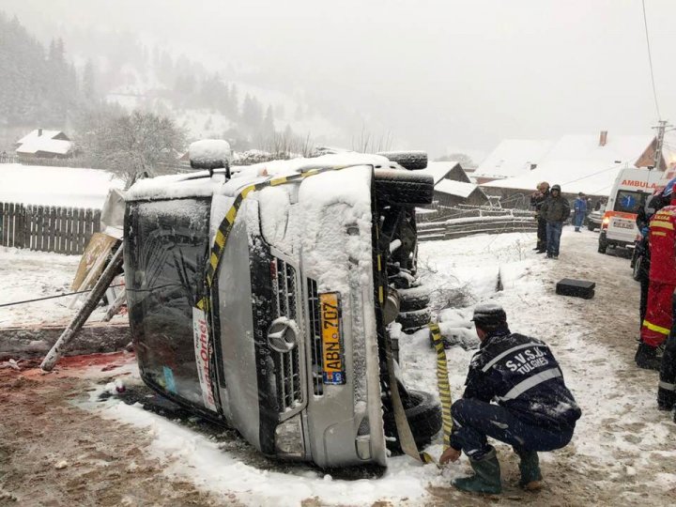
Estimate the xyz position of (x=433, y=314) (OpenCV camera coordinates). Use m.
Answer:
(1.35, 0.86, 7.20)

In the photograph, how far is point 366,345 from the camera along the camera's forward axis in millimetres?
2928

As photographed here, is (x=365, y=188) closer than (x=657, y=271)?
Yes

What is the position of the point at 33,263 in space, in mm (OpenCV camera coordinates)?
(-7052, 228, 11789)

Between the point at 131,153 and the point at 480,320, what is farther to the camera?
the point at 131,153

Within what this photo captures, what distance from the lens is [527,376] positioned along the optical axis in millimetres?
2949

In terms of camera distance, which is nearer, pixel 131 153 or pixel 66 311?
pixel 66 311

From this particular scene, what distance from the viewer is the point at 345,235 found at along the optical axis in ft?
9.67

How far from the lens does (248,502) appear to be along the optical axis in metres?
2.78

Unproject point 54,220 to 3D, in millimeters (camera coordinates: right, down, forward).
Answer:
(-7647, -900, 13758)

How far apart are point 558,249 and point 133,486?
984cm

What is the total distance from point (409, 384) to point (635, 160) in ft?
168

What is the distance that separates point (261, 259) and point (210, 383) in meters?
1.10

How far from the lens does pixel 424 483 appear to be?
3061 mm

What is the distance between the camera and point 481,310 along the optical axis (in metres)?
3.18

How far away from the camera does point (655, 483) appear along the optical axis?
3.25 meters

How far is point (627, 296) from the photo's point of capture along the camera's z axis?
8227mm

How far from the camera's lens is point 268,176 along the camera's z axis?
10.5ft

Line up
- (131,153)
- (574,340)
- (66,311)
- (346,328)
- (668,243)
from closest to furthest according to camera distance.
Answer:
1. (346,328)
2. (668,243)
3. (574,340)
4. (66,311)
5. (131,153)

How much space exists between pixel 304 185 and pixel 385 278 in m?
0.95

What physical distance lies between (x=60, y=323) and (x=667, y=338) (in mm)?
6547

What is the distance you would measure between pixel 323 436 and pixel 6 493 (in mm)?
1811

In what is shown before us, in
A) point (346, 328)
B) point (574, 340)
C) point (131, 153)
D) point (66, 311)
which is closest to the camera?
point (346, 328)
